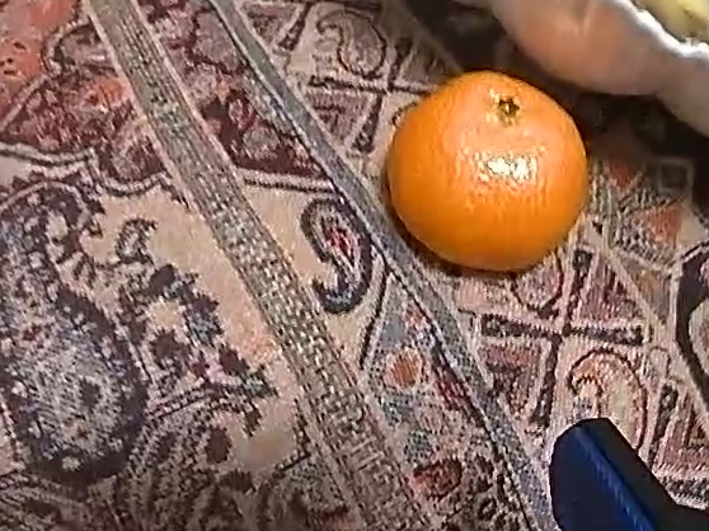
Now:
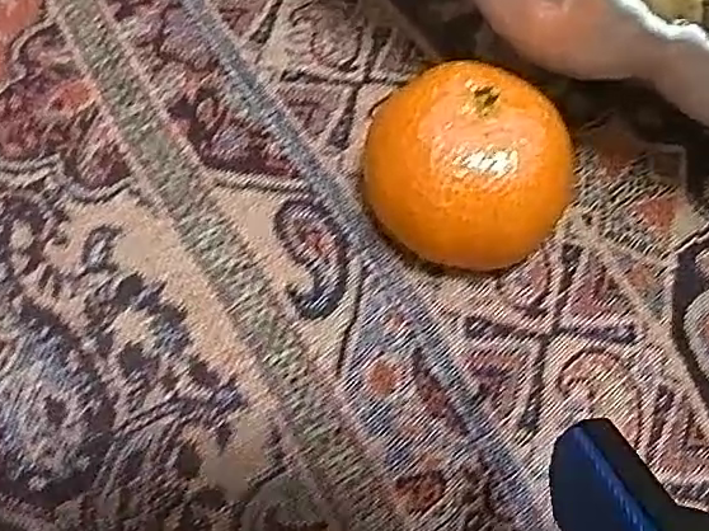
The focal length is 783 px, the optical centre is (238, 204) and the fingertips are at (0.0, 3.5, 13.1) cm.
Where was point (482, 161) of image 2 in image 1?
[504, 166]
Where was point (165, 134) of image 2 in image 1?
[197, 132]
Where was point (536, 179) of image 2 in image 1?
[555, 186]
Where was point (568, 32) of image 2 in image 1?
[586, 48]
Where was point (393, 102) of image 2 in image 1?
[417, 109]
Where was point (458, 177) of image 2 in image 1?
[482, 180]
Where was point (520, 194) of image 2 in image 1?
[539, 200]
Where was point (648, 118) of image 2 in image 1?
[655, 131]
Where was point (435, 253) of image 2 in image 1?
[455, 253]
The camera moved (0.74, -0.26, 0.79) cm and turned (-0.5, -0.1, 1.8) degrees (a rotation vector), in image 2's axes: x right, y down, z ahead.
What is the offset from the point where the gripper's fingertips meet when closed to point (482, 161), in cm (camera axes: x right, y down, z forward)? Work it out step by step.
Match in image 1: (504, 166)
Lens distortion: too large to triangulate
Depth by eye: about 15.4 cm
Right of the camera: about 5.0 cm
Down from the camera: about -0.9 cm
From the fingertips = (right, down, depth) - fingertips = (5.0, -0.9, 15.4) - (0.0, 3.5, 13.1) = (5.0, -4.4, 2.3) cm
Between the fingers? no
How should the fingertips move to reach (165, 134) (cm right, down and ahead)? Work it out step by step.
Match in image 1: (197, 132)
Lens distortion: small
With the camera's turn undone = (197, 132) rotated by (0.5, 0.1, -1.8) degrees = (196, 126)
Parallax in x = 196 - 165 = 31 px
Pixels from centre = 196 - 238 = -42 px
Depth = (focal length * move right - pixels from centre * move ahead) / parallax = (783 * 0.74 - (-42) * 0.79) / 31 = (579.42 - (-33.18)) / 31 = 612.6 / 31 = 19.8 cm
Right of the camera = (x - centre x) * depth / focal length = (165 - 238) * 19.8 / 783 = -1.8 cm
Down from the camera = (y - centre y) * depth / focal length = (134 - 204) * 19.8 / 783 = -1.8 cm
From the fingertips = (right, down, depth) - fingertips = (-1.8, -1.8, 19.8) - (0.0, 3.5, 13.1) = (-1.8, -5.3, 6.7) cm
Between the fingers? no
